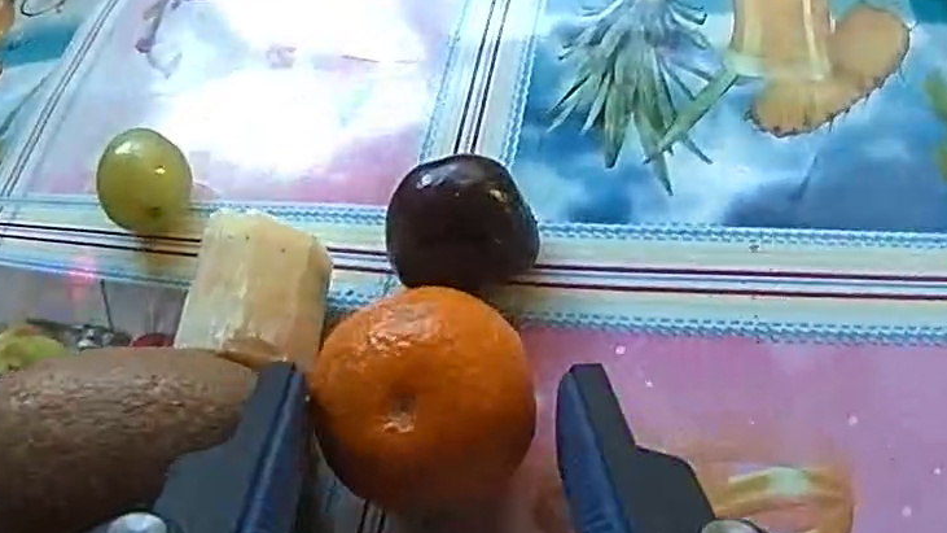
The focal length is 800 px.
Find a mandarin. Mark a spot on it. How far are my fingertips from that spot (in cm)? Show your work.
Where the fingertips would meet: at (435, 409), depth ≈ 12.9 cm
Mandarin: at (420, 390), depth ≈ 11.2 cm
Ahead = object depth - fingertip depth = 11.2 - 12.9 = -1.7 cm
Right of the fingertips ≈ -0.2 cm
Down from the fingertips ≈ -0.8 cm
Total distance = √(ahead² + right² + down²) = √((-1.7)² + (-0.2)² + (-0.8)²) = 1.9 cm
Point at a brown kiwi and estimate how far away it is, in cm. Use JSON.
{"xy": [74, 444], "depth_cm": 11.1}
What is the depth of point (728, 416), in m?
0.12
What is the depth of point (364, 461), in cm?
11.3
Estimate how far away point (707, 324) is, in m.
0.13
